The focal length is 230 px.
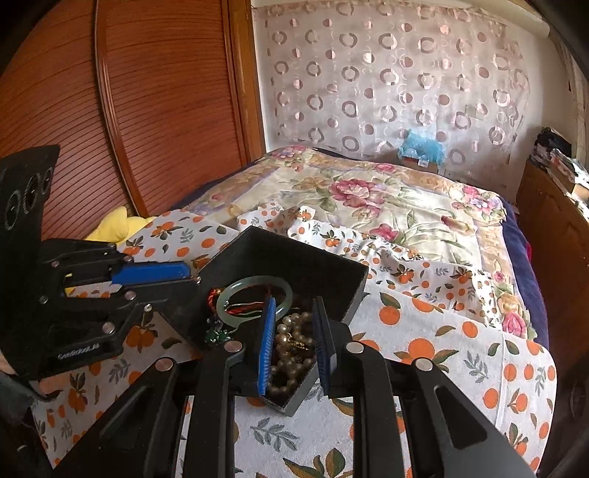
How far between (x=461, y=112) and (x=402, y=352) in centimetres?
190.4

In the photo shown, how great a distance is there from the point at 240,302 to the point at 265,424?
0.119 meters

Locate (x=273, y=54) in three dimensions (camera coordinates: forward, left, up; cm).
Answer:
(150.5, 18.5, 177.0)

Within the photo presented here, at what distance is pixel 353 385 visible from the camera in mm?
66

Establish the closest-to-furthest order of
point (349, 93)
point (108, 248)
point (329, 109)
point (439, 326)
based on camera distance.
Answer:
1. point (108, 248)
2. point (439, 326)
3. point (349, 93)
4. point (329, 109)

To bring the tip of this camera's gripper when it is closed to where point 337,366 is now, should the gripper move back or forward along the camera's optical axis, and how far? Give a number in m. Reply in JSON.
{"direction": "back", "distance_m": 0.056}

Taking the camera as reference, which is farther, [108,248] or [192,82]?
[192,82]

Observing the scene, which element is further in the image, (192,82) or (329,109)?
(329,109)

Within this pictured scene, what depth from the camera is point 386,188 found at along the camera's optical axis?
0.978 m

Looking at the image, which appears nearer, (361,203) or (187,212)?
(187,212)

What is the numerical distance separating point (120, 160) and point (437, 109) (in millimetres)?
2026

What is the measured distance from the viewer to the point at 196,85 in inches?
31.00

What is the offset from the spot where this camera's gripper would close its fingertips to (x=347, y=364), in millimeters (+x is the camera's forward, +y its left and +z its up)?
(-56, -19, -6)

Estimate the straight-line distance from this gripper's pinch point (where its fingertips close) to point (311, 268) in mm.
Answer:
80

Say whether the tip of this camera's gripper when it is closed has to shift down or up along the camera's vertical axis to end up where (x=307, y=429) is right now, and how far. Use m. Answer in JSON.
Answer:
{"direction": "down", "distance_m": 0.102}

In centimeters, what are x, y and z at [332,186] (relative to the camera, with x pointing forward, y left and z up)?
(101.6, -18.3, 28.5)

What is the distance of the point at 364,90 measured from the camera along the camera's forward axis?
1441 mm

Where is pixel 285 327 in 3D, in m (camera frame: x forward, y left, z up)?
(0.167, 0.006, -0.061)

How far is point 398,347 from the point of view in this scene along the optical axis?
6.90 inches

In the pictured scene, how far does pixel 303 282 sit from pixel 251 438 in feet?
0.500

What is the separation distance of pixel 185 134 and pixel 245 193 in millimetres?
417

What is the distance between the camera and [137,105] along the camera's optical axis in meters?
0.591

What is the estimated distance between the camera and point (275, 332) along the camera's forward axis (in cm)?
16.8

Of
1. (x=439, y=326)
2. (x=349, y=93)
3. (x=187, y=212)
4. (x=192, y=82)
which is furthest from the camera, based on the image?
(x=349, y=93)

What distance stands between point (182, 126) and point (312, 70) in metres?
1.351

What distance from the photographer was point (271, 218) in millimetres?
760

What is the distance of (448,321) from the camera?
0.181m
